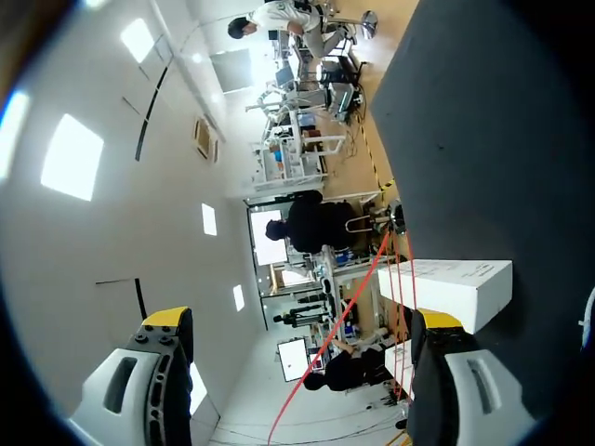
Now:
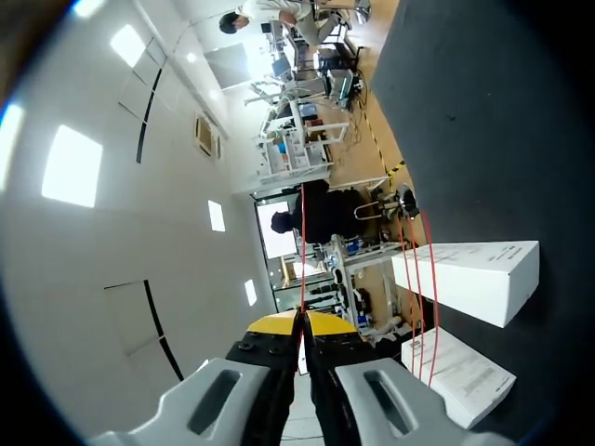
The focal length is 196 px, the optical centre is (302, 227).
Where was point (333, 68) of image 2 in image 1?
[335, 81]
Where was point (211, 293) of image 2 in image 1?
[200, 295]
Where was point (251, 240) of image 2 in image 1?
[242, 245]
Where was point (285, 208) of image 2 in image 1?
[278, 216]
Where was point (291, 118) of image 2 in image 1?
[289, 127]
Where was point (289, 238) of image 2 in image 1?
[280, 246]
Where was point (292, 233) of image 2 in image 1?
[283, 241]
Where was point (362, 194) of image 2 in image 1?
[354, 207]
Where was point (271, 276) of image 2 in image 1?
[259, 283]
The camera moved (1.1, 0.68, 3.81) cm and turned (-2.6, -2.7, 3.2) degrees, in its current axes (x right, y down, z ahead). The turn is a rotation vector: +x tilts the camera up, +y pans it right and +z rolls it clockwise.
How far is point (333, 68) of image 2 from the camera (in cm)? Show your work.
Same point in image 1: (335, 81)
Lens distortion: too large to triangulate
Depth by eye: about 173.9 cm
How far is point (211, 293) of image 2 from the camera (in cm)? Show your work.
Same point in image 1: (200, 295)
Lens distortion: too large to triangulate
Depth by eye: about 276.6 cm
